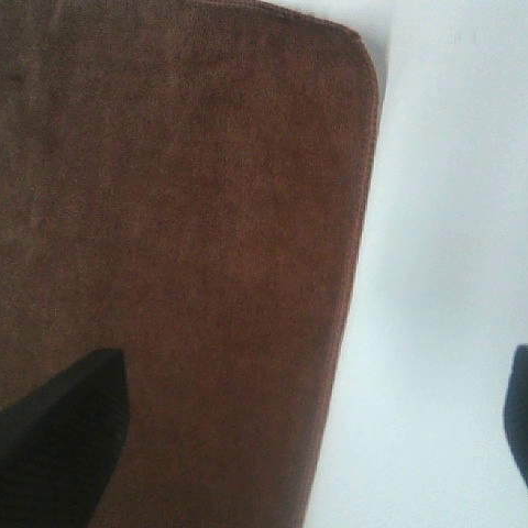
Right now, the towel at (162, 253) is 16.9cm from the gripper tips.
